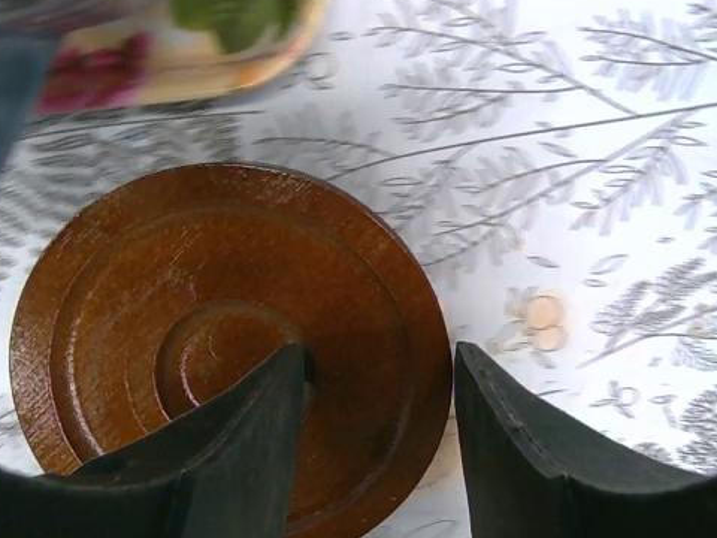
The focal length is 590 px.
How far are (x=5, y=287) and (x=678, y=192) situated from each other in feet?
0.576

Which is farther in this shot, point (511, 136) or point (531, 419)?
point (511, 136)

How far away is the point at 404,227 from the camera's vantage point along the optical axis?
15.1 centimetres

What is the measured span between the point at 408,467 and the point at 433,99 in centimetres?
9.3

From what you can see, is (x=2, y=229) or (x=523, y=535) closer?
(x=523, y=535)

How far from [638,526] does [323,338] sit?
0.340 feet

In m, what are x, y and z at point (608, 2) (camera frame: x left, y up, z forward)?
(-0.060, 0.064, 0.140)

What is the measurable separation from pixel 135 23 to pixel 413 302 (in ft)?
0.297

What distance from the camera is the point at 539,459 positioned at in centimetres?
7.5

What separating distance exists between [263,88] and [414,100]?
36 mm

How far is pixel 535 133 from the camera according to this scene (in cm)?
14.6

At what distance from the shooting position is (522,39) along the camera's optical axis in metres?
0.141

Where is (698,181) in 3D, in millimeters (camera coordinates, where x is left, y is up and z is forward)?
(-89, 23, 149)

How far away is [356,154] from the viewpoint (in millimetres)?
146

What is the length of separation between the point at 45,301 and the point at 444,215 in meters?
0.099

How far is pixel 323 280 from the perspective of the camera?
0.461ft

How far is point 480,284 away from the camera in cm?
15.4

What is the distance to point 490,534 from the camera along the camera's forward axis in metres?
0.098

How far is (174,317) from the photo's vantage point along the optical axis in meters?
0.145

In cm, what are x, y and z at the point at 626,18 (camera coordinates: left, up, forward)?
(-6.5, 6.1, 14.0)

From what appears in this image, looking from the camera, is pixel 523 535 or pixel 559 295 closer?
pixel 523 535
